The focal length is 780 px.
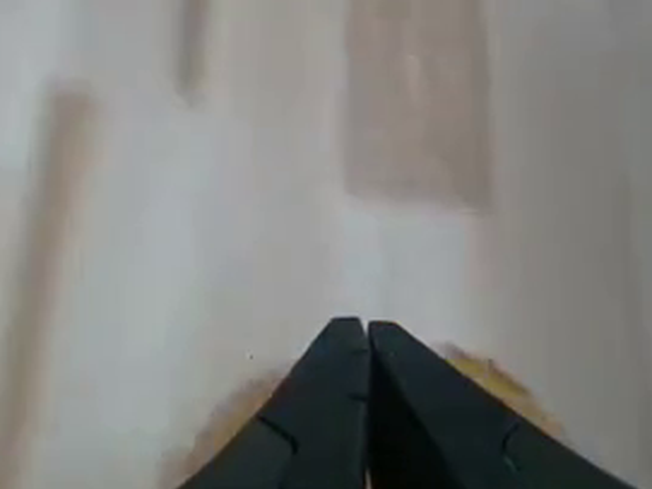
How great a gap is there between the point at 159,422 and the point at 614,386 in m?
0.126

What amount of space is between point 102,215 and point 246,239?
4.0cm

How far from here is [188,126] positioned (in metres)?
0.228

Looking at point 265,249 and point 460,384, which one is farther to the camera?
point 265,249

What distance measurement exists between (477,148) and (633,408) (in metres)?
0.087

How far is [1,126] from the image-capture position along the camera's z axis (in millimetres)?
217

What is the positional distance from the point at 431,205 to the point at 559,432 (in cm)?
7.2

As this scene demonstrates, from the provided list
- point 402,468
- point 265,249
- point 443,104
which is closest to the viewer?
point 402,468

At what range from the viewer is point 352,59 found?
24.7 centimetres

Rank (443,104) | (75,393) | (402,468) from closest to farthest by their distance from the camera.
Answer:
1. (402,468)
2. (75,393)
3. (443,104)

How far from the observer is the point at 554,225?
239 mm

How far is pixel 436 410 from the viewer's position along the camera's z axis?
0.076 metres

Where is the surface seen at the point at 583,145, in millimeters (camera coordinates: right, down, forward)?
(81, -31, 252)

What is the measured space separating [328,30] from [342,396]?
18.9cm

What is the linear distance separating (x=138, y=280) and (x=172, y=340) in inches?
0.74

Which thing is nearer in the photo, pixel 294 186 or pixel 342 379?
pixel 342 379

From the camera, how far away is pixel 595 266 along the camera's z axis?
0.779 ft

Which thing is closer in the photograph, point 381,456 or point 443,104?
point 381,456

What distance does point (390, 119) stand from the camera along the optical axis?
0.792 feet

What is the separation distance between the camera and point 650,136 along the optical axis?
0.258 m

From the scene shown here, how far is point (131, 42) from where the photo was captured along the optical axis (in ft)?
0.767

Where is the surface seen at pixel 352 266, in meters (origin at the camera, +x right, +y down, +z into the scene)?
(0.007, 0.006, 0.223)

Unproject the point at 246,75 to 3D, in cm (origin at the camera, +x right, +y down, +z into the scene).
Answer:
(-2.4, -5.1, 23.7)
